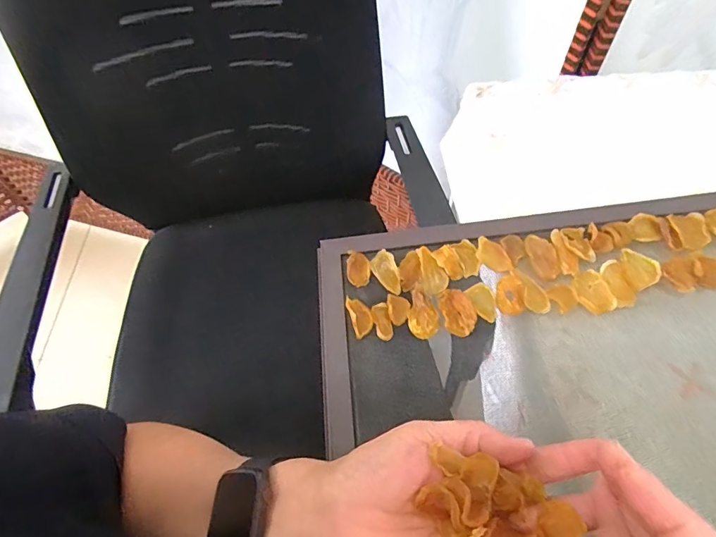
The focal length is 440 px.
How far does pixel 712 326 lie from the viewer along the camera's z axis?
13.48 inches

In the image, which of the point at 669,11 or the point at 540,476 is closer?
the point at 540,476

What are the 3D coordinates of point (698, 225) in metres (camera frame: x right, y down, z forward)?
(0.273, -0.035, 0.356)

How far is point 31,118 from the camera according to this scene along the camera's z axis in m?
1.00

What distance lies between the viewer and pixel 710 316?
13.64 inches

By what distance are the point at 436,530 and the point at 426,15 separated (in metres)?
0.75

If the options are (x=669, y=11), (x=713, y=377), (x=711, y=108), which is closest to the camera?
(x=713, y=377)

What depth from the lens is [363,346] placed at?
341 mm

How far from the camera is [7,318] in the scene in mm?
538

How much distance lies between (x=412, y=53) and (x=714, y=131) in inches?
18.98

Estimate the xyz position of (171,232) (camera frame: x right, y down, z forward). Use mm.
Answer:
(-332, -63, 791)

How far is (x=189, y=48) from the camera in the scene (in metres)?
0.63

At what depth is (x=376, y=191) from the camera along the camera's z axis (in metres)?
1.10

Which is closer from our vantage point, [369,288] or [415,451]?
[415,451]

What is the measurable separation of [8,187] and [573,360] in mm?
1489

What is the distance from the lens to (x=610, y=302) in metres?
0.33

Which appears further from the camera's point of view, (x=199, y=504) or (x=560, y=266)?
(x=560, y=266)

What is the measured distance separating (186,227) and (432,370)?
2.023ft

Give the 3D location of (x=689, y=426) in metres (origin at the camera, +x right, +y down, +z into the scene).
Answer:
(0.228, 0.109, 0.305)

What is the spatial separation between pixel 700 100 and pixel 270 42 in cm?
55.0

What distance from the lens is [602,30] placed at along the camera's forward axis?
56.2 centimetres

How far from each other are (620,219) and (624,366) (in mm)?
123

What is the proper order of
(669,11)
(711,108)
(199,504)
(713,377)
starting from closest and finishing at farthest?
(199,504) < (713,377) < (711,108) < (669,11)
